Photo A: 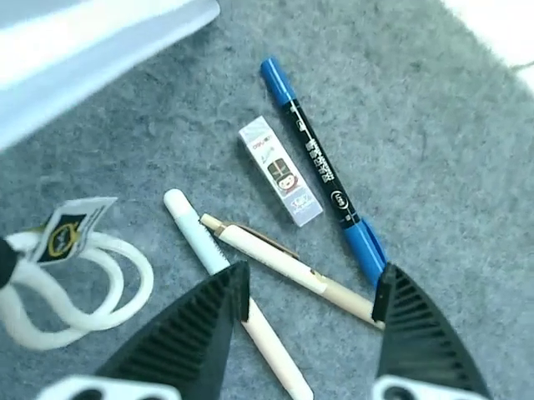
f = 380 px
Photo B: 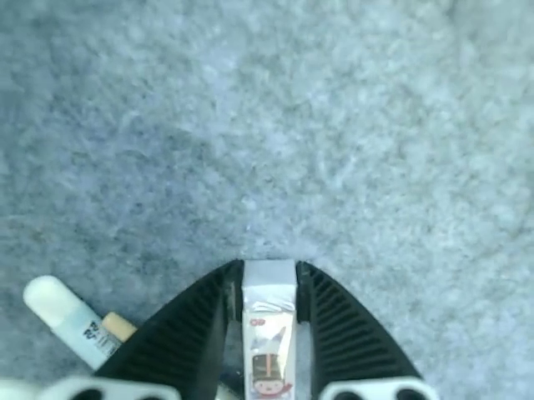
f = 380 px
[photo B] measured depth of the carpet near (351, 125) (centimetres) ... 10.4
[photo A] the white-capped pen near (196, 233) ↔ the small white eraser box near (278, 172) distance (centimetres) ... 5.5
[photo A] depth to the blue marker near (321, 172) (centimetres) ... 20.5
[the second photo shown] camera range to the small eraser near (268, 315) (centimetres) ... 10.9
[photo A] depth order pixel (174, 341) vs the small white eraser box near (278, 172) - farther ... small white eraser box near (278, 172)
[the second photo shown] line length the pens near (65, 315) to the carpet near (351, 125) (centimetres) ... 10.5
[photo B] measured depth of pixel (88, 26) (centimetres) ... 9.5
